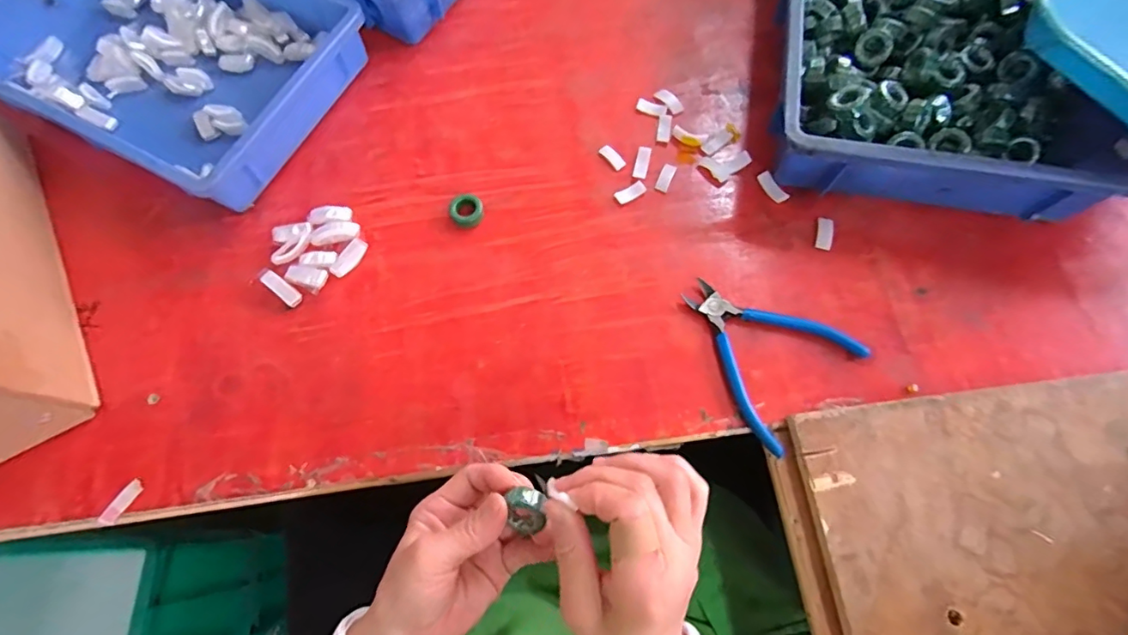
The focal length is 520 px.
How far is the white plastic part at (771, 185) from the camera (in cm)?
49.2
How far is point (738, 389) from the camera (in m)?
0.434
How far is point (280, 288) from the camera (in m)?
0.461
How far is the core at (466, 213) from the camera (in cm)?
49.2
